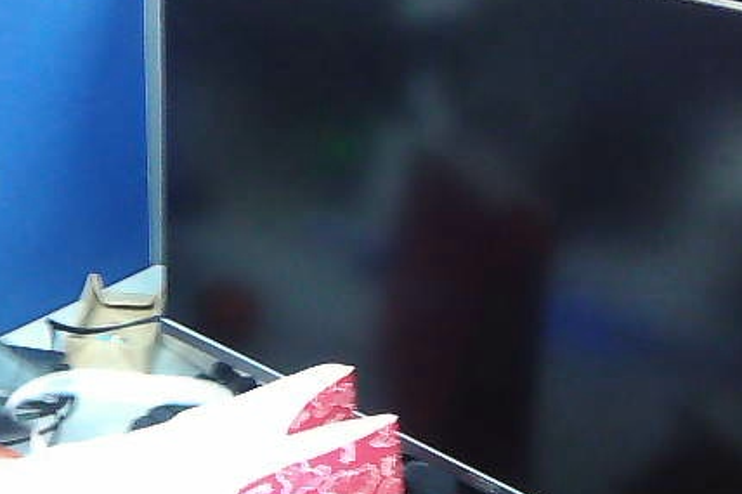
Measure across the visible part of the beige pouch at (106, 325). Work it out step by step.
Actual size ≈ 9.5 cm
Edge pixels: (76, 318), (157, 338)
Size in pixels = sqrt((157 - 76)^2 + (338 - 318)^2) = 83 px
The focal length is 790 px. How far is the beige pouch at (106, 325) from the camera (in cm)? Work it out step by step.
Distance = focal length * actual size / size in pixels = 790 * 9.5 / 83 = 90.4 cm
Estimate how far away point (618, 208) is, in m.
0.441
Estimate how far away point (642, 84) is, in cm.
40.8
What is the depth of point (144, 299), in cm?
95.0
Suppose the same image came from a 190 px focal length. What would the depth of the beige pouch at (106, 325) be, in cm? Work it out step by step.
Distance = focal length * actual size / size in pixels = 190 * 9.5 / 83 = 21.7 cm
